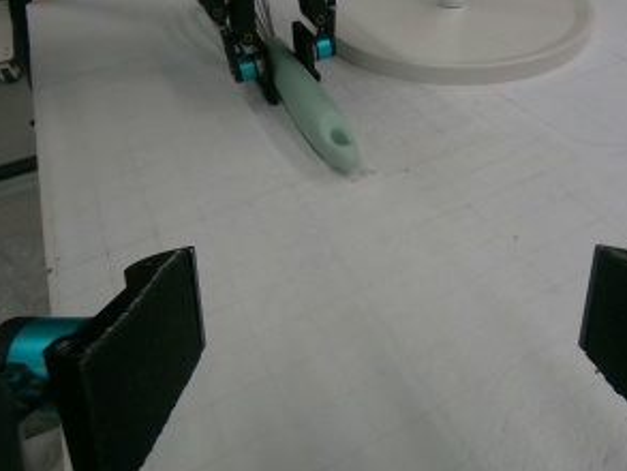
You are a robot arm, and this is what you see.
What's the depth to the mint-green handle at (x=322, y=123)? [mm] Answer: 251 mm
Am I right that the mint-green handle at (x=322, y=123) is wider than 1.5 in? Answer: no
